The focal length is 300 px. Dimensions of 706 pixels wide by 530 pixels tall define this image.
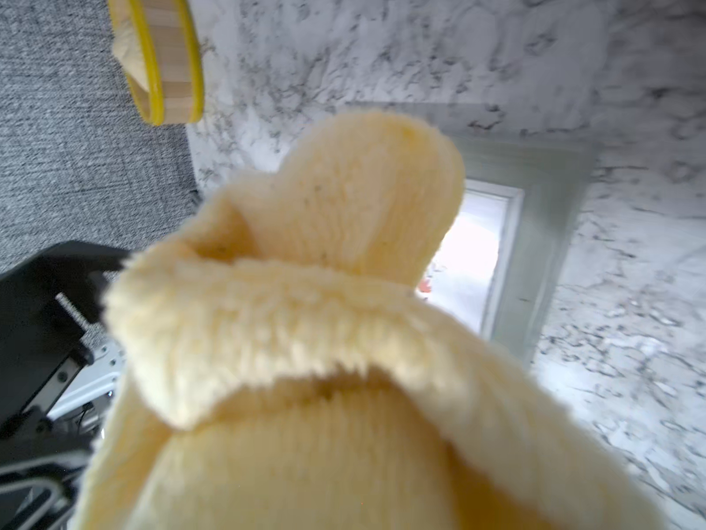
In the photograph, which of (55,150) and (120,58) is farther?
(55,150)

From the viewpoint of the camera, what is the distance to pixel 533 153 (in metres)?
0.139

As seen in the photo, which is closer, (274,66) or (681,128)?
(681,128)

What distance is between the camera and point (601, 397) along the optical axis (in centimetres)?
14.9

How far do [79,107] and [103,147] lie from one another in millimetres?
69

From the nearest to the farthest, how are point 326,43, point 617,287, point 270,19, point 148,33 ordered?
point 617,287 → point 326,43 → point 270,19 → point 148,33

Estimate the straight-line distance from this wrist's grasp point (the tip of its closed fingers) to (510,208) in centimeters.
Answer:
12.3

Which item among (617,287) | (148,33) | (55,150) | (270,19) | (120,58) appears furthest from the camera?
(55,150)

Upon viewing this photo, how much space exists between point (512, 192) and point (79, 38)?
2.346ft

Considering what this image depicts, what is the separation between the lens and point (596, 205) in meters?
0.127

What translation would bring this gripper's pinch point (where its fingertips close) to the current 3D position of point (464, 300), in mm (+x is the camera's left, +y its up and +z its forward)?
(-69, 29, 82)

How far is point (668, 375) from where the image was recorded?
5.04 inches

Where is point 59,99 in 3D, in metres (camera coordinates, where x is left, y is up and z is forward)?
(0.514, 0.270, 0.494)

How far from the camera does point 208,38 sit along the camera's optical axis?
345 mm

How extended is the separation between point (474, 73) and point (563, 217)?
0.078 m

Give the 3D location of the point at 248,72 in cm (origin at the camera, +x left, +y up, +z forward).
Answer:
(11.0, 18.9, 30.4)

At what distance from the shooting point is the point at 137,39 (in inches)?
13.67

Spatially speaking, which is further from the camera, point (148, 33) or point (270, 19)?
point (148, 33)

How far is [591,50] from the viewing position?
0.379ft

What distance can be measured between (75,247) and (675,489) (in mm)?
311

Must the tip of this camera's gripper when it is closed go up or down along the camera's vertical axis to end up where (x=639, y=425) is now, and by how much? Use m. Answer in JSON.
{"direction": "down", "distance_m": 0.020}

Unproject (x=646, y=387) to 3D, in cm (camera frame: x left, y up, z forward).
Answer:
(-12.8, -5.0, 13.5)

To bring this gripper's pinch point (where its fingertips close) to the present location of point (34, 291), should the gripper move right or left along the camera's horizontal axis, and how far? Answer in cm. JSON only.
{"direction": "left", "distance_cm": 15.4}

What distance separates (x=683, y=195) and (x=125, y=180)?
0.789m

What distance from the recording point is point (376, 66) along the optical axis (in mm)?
188

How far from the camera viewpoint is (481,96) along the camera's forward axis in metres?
0.149

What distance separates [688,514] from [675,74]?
17.1 cm
